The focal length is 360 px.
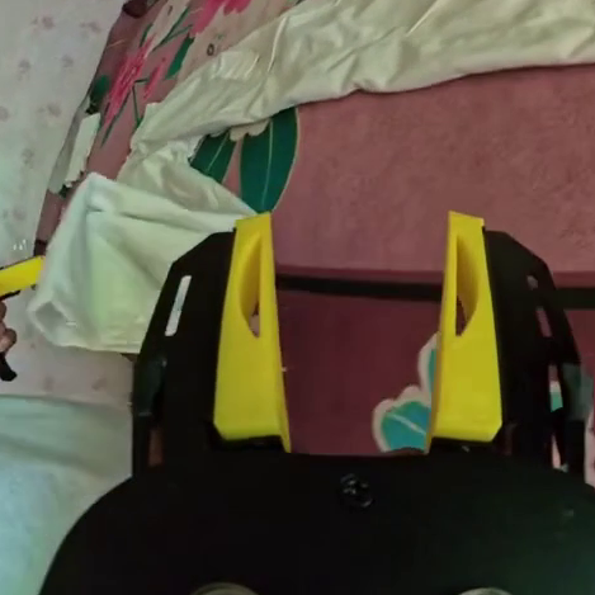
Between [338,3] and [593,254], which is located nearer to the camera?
[593,254]

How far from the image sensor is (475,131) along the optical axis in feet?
1.128

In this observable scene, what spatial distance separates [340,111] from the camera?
1.594ft

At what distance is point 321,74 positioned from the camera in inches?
19.42

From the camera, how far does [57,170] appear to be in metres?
1.972

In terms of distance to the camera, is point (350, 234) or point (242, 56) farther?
point (242, 56)

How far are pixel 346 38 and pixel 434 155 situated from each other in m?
0.284

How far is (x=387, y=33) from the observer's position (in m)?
0.428

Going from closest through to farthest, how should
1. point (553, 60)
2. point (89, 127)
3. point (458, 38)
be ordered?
1. point (553, 60)
2. point (458, 38)
3. point (89, 127)

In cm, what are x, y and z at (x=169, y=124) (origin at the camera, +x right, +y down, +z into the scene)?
(-33.6, -41.2, 80.3)

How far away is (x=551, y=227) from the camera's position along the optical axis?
284mm

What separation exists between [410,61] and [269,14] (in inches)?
21.01

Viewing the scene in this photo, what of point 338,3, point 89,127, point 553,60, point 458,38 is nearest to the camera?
point 553,60

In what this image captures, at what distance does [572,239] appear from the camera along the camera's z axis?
0.270 metres

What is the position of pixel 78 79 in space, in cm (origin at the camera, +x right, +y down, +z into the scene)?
(-148.3, -128.7, 180.4)

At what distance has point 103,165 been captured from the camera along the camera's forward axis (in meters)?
1.482

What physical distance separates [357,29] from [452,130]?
0.274m

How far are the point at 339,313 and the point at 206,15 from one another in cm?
118.5

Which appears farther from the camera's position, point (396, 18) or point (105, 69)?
point (105, 69)

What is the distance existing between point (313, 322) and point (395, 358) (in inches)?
5.20

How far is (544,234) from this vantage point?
287 millimetres

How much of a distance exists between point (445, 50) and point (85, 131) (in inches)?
88.20

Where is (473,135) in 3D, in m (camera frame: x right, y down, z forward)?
(0.201, -0.181, 0.345)
